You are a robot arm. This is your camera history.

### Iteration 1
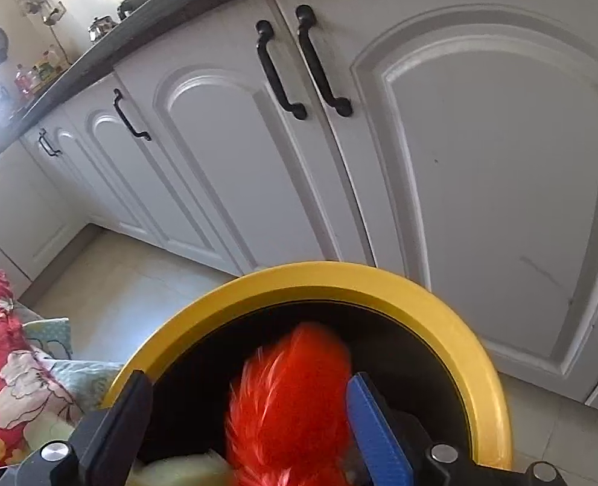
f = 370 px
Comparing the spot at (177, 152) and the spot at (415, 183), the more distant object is the spot at (177, 152).
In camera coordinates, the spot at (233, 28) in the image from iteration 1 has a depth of 369 millimetres.

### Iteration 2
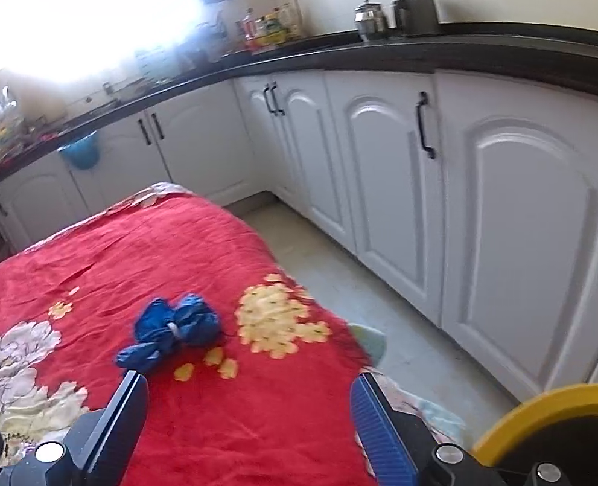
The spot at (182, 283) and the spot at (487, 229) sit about 512 millimetres from each other.

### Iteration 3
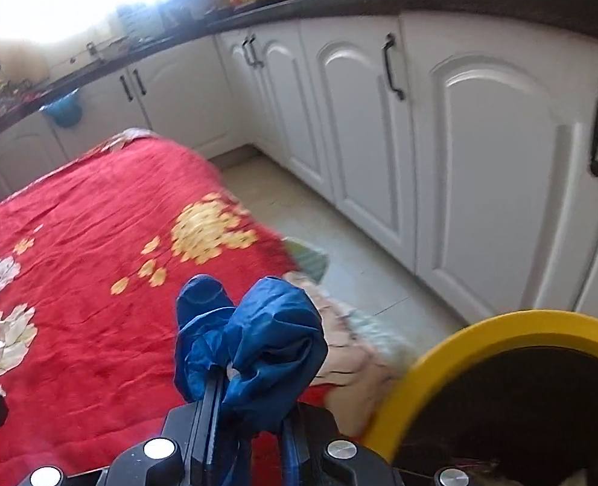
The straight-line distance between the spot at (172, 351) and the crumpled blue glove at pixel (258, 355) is 132 millimetres.
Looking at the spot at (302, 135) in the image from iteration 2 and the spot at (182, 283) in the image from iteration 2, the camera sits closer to the spot at (182, 283) in the image from iteration 2.
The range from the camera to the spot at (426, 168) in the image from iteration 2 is 689 millimetres.
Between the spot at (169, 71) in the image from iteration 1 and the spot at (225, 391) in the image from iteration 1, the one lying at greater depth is the spot at (169, 71) in the image from iteration 1.
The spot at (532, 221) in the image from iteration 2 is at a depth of 488 millimetres.
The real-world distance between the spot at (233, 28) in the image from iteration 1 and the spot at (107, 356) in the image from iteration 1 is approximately 1046 millimetres.
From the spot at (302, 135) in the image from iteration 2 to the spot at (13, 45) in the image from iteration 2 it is 1781 millimetres.
